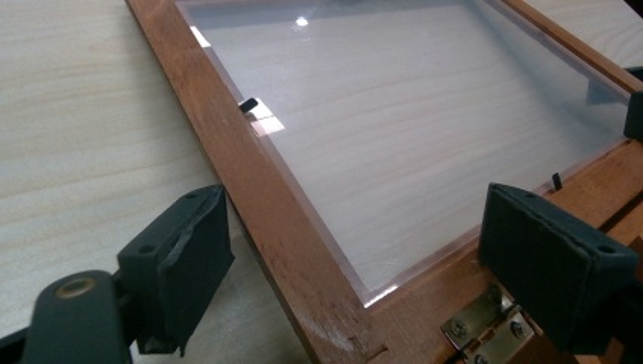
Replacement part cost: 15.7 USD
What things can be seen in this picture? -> Gripper fingers, wooden frame, clear pane, metal hinge, tabletop
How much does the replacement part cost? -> The replacement part costs 15.7 USD.
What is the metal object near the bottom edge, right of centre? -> It is a metal hinge fixed with screws.
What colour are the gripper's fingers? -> Black
How far is the spot at 228,152 from where the picture was taken (mm)? -> 100 millimetres
I want to know how far the brass hinge at 484,325 is from the spot at 228,152. Give it in mm. -> 87 millimetres
